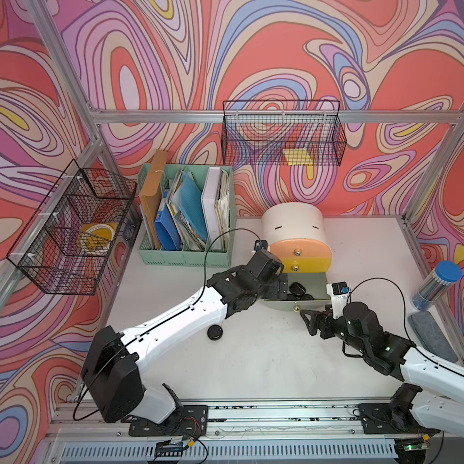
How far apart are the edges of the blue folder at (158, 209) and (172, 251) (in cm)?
15.7
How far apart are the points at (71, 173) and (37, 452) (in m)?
0.736
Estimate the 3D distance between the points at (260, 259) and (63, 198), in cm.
56.9
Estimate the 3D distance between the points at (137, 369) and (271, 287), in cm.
37.9
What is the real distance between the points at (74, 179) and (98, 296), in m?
0.408
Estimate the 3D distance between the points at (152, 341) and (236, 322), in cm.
49.4
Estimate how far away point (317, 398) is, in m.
0.799
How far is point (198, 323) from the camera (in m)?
0.495
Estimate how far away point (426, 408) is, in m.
0.609
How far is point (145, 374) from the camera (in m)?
0.445
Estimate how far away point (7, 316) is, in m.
0.632
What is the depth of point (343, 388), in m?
0.817
